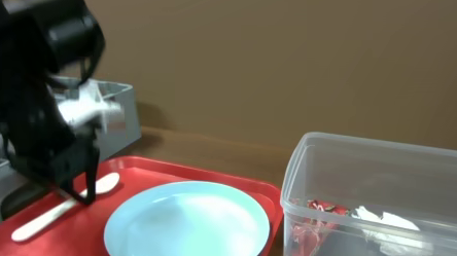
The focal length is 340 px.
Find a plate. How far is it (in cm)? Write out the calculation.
Pixel: (189, 229)
Edge pixels: (104, 235), (268, 235)
Apparent size = 268 − 104 = 164 px
Actual size ≈ 18.1 cm
Distance = focal length × actual size ÷ apparent size = 340 × 18.1 ÷ 164 = 37.5 cm
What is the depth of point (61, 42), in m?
0.298
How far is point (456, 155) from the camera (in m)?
0.379
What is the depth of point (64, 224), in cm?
40.3
